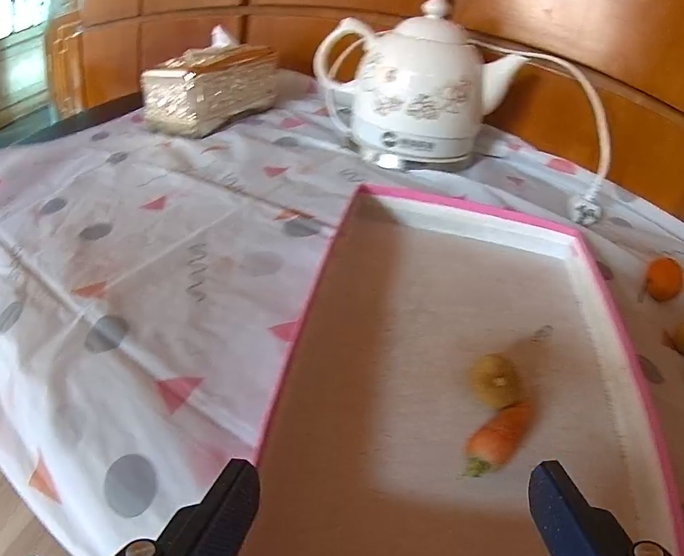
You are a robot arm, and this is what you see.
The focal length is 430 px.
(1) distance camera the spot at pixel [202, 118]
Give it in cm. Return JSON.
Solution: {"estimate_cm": 50.3}
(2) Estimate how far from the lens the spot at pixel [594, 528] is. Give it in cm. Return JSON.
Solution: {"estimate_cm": 6.6}
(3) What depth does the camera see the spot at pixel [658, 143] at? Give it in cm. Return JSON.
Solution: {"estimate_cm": 40.3}
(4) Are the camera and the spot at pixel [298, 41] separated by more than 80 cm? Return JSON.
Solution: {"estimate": false}
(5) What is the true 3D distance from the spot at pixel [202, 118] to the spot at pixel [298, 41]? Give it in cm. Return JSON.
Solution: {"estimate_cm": 25.7}
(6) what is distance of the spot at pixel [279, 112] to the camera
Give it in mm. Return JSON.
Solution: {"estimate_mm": 584}
